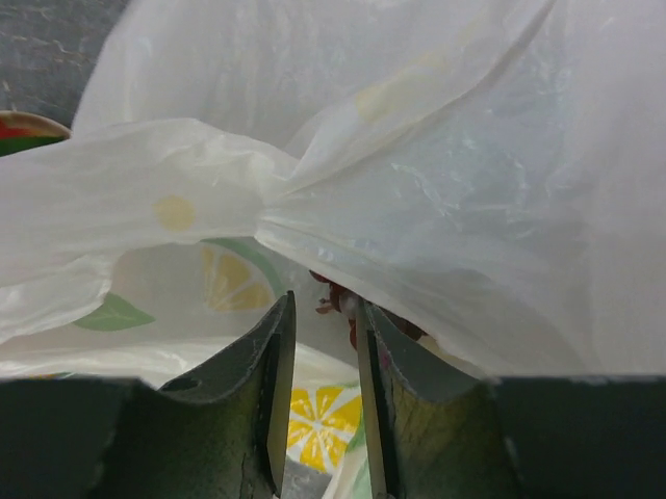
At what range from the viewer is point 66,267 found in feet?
0.479

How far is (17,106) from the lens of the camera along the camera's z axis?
0.312m

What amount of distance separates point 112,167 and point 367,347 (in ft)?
0.294

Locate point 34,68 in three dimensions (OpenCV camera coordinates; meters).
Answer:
(-0.225, -0.139, 0.306)

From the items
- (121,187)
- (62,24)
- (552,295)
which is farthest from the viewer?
(62,24)

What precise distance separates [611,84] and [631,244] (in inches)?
3.66

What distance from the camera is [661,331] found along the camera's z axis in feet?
0.709

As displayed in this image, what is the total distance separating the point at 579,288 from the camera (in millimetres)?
223

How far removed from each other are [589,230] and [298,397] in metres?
0.186

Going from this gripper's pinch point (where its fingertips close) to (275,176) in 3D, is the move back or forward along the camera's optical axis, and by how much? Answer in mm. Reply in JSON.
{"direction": "back", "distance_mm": 29}

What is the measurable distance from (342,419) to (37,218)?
14.1cm

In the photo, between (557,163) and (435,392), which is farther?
(557,163)

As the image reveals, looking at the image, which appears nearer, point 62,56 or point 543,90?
point 543,90

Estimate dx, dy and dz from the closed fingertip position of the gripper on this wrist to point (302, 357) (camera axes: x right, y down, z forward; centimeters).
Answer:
(-1.1, 2.7, 3.3)

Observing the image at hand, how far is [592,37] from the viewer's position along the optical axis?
0.232 metres

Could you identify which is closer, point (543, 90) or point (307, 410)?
point (307, 410)

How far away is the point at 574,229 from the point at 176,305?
0.767ft

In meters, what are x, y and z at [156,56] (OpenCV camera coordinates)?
(-0.071, -0.079, 0.164)

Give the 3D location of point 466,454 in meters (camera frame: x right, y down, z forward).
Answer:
(0.014, 0.021, 0.041)

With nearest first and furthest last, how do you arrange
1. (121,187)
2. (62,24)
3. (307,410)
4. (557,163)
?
(121,187), (307,410), (557,163), (62,24)

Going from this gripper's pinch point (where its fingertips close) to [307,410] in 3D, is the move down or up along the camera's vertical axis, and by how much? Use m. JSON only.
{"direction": "down", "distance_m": 0.053}

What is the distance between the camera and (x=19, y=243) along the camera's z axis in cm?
13.2

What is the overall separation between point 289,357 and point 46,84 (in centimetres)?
31.8

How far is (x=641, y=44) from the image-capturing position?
0.227m

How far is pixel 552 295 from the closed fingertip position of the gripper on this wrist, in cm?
13.4

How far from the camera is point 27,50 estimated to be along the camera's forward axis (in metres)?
0.307

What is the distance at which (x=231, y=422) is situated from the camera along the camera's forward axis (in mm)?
52
